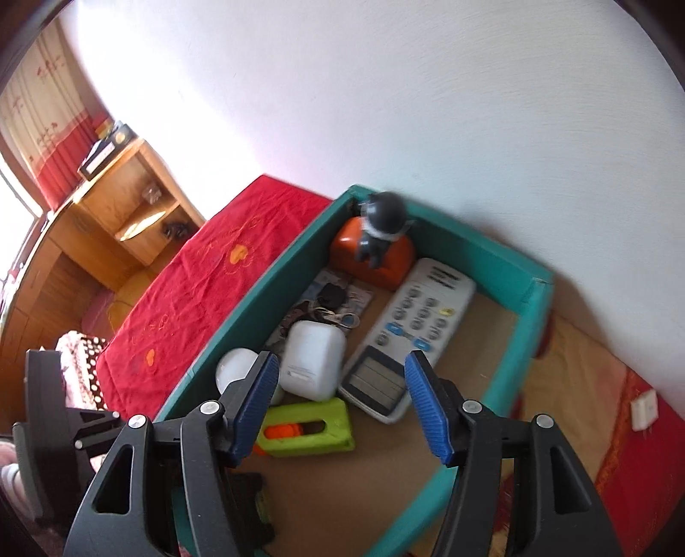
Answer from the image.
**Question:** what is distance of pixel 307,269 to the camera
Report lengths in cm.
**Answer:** Approximately 21.8 cm.

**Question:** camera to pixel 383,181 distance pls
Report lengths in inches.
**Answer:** Approximately 8.6 in.

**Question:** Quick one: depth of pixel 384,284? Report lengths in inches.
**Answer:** Approximately 8.3 in.

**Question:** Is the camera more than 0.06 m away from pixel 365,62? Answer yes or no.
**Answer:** Yes.

